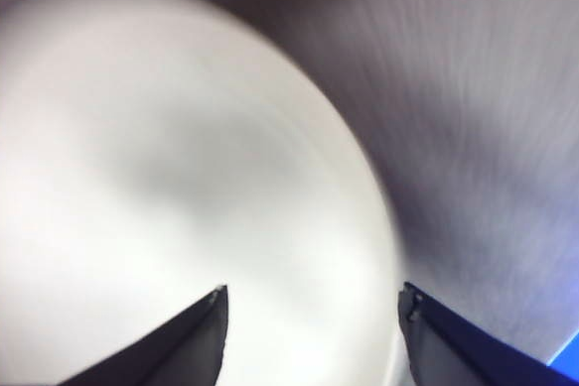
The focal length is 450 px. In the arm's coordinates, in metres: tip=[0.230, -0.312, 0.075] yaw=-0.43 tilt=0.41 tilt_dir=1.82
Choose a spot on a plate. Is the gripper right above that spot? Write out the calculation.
Plate: at (139, 168)
Going straight down, the gripper lands at: (356, 275)
Offset right in the image ≈ -0.094 m
Offset up in the image ≈ 0.044 m
Image right, in the arm's axes = (cos(yaw), sin(yaw)) = (cos(-0.43), sin(-0.43)) = (0.909, -0.417)
Image up, in the arm's axes = (-sin(yaw), cos(yaw)) = (0.417, 0.909)
Move = offset right × image right + offset up × image up = -0.094 × (0.909, -0.417) + 0.044 × (0.417, 0.909) = (-0.067, 0.079) m
Target = tip + move = (0.230, -0.312) + (-0.067, 0.079) = (0.163, -0.233) m
Length of the move = √((-0.067)² + 0.079²) = 0.104 m
Lined up (within 0.02 m)? 0.104 ≥ 0.02, so no
